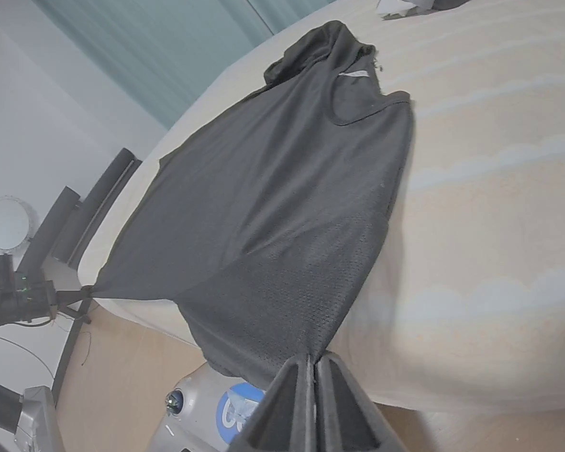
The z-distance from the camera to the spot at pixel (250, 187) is 23.9 cm.
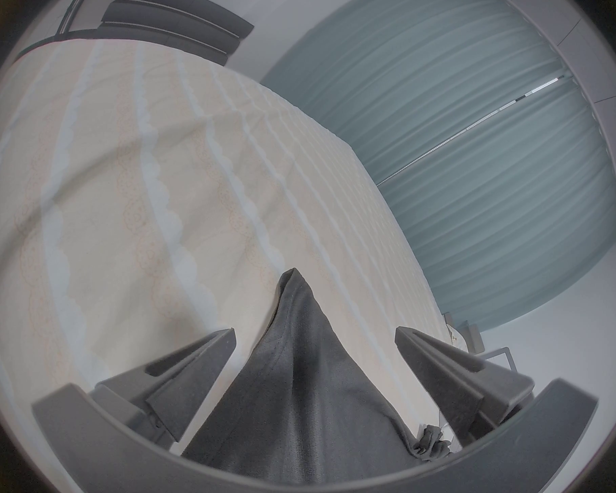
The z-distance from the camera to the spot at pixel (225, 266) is 12.6 cm.
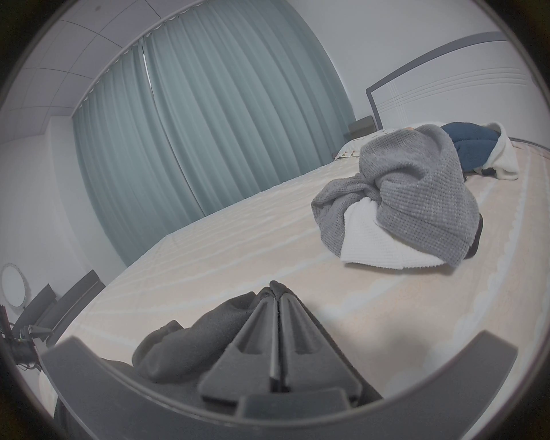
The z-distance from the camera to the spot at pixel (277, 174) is 126.8 cm.
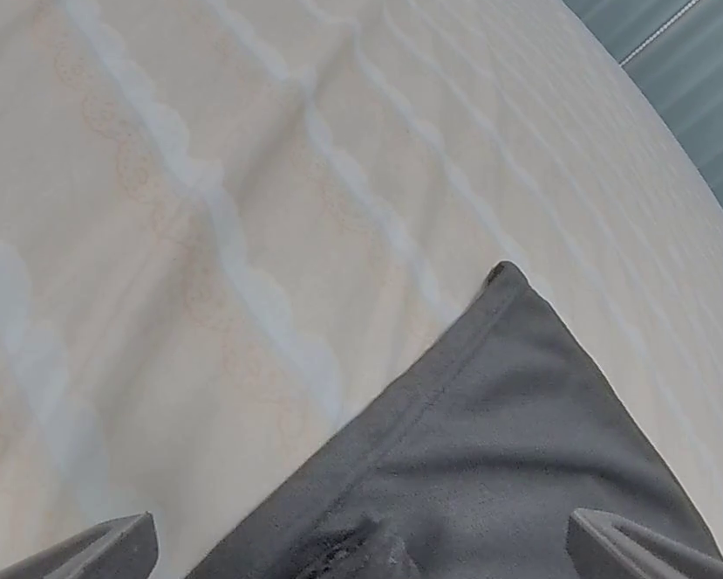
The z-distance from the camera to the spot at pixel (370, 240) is 19.6 cm.
